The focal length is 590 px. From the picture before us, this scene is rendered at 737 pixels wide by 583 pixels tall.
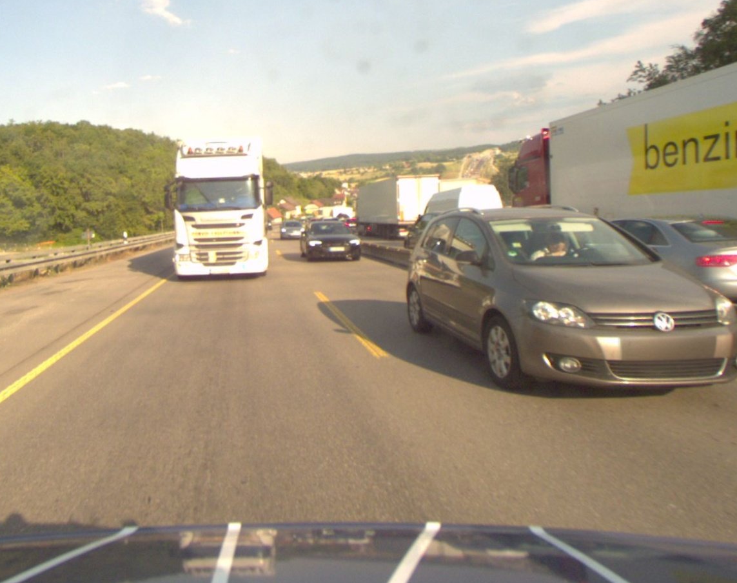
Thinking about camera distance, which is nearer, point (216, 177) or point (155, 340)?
point (155, 340)

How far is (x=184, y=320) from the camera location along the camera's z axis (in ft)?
31.9

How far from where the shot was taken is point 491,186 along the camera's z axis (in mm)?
27041

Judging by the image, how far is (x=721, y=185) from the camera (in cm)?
1207

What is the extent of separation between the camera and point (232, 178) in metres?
14.4

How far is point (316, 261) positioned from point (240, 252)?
22.6ft

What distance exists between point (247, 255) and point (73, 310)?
573 cm

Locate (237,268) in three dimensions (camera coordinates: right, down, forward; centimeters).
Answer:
(-365, -61, 1575)

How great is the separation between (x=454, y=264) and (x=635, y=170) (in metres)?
9.15

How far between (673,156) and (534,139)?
6.10 m

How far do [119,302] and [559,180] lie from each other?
12.1 meters

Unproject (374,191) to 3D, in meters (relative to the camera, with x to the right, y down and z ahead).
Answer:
(0.10, -7.19, 42.77)

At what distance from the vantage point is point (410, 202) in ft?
120

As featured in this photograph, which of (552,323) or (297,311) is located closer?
(552,323)

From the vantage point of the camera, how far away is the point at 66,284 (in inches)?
610

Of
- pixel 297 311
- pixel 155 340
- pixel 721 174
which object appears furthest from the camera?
pixel 721 174

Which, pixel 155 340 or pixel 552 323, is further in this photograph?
pixel 155 340

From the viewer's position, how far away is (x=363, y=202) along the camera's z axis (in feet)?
156

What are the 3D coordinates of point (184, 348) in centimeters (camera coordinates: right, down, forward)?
(-248, 77, 759)

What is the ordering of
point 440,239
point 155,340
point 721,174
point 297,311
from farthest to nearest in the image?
point 721,174
point 297,311
point 155,340
point 440,239

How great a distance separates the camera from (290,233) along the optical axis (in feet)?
143

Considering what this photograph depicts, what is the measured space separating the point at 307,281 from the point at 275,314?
5.06 metres

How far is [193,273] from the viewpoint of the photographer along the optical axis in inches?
569
